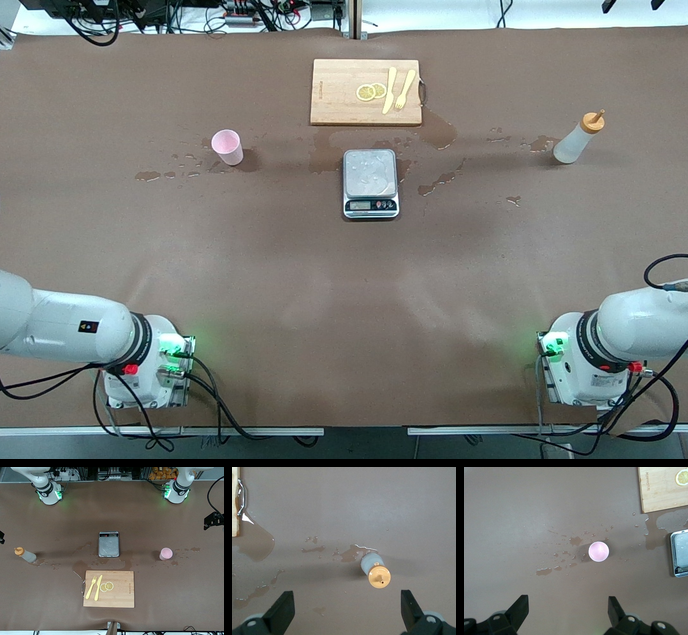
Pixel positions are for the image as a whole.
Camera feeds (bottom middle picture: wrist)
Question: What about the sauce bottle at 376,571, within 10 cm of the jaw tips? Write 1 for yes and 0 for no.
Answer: 0

